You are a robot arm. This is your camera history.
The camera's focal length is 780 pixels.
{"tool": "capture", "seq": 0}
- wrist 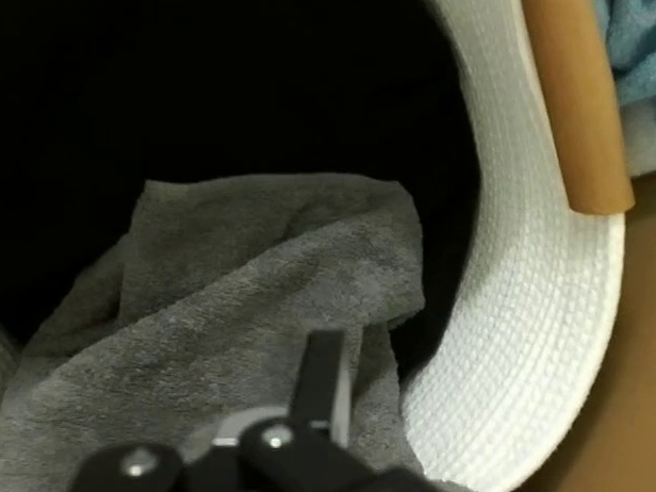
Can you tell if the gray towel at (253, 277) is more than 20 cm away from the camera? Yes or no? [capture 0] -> Yes
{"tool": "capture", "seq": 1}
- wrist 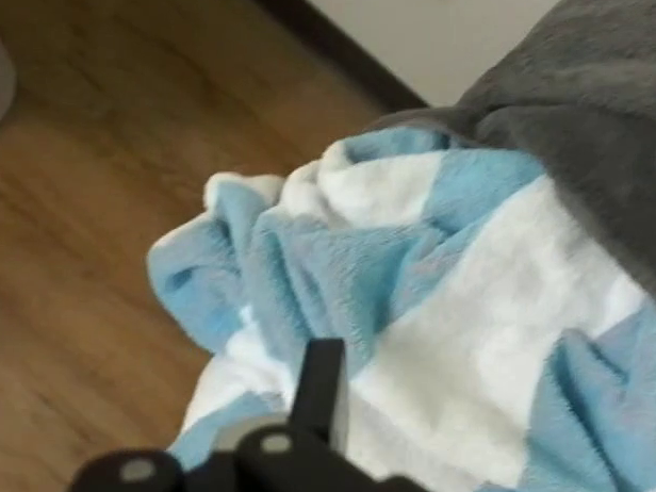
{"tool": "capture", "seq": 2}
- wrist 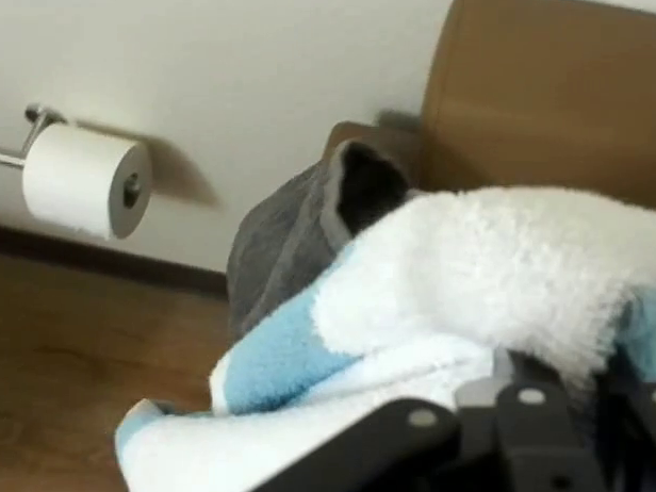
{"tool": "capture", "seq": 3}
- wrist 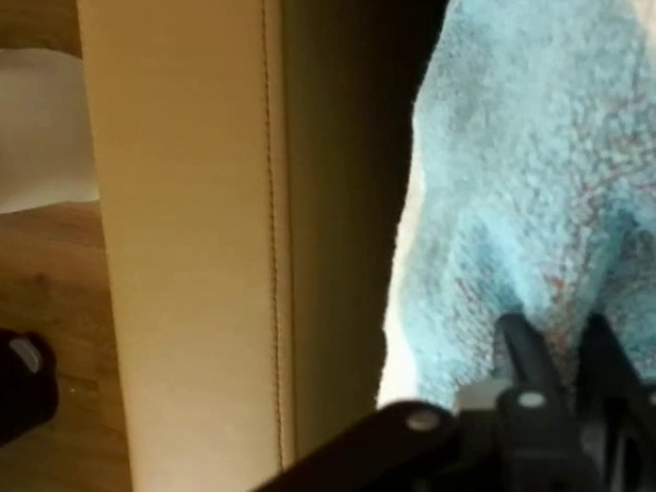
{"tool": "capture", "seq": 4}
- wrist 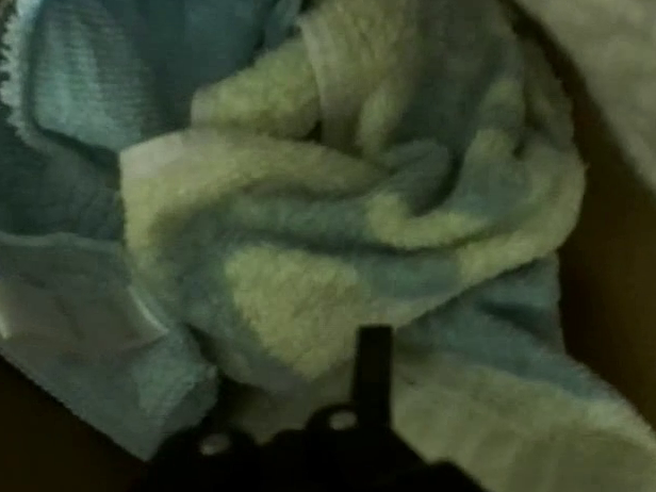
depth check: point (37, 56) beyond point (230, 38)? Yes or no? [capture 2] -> Yes
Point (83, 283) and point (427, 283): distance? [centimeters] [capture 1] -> It comes to 85.7 cm.
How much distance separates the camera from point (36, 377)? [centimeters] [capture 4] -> That's 24.1 cm.
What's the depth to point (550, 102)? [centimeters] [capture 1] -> The depth is 43.2 cm.
